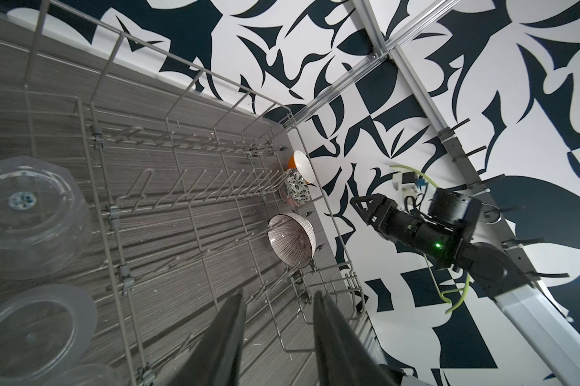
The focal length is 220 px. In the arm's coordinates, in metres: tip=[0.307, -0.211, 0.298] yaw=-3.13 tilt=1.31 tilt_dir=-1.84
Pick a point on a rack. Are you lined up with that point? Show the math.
Rack: pixel (171, 170)
Going straight down, the gripper lands at: (92, 356)
Offset right in the picture ≈ 0.000 m
Offset up in the picture ≈ 0.267 m
Picture right, in the arm's axes = (cos(yaw), sin(yaw)) = (cos(-3.13), sin(-3.13)) = (-1.000, -0.012)
Picture up, in the arm's axes = (-sin(yaw), cos(yaw)) = (0.012, -1.000)
Move = offset right · picture right + offset up · picture up = 0.000 · (-1.000, -0.012) + 0.267 · (0.012, -1.000) = (0.003, -0.267) m
Goal = tip + move = (0.307, -0.211) + (0.003, -0.267) = (0.310, -0.478) m
Distance to move = √(0.003² + (-0.267)²) = 0.267 m
Lined up (within 0.02 m)? 0.267 ≥ 0.02, so no
